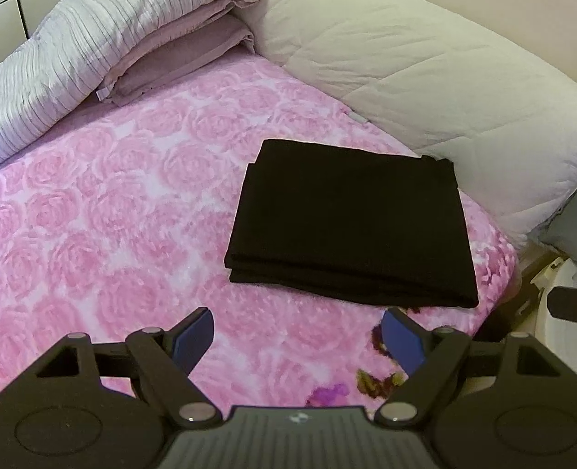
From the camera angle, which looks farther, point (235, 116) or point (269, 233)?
point (235, 116)

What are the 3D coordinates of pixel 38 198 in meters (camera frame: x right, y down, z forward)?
(-0.510, -0.075, 0.556)

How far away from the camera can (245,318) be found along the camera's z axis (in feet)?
1.454

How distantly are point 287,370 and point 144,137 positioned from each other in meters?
0.547

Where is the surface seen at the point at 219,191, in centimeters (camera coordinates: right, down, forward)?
(-11.8, -7.4, 57.5)

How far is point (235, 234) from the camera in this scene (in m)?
0.483

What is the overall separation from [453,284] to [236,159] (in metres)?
0.432

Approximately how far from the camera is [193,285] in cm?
47.1

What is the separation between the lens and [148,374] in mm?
76

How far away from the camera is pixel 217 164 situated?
617mm

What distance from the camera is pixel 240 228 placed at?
486mm

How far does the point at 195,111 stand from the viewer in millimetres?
717

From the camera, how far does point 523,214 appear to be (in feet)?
1.697

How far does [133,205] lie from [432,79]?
1.922ft

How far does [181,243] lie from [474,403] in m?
0.499

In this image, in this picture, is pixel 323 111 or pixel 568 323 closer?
pixel 568 323

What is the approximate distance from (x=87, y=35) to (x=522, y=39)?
3.005 ft

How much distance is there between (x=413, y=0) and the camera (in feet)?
1.829

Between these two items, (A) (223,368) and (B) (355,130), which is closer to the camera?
(A) (223,368)

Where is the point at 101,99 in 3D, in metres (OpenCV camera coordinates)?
(-0.438, -0.313, 0.667)

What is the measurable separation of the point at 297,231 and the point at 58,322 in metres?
0.392
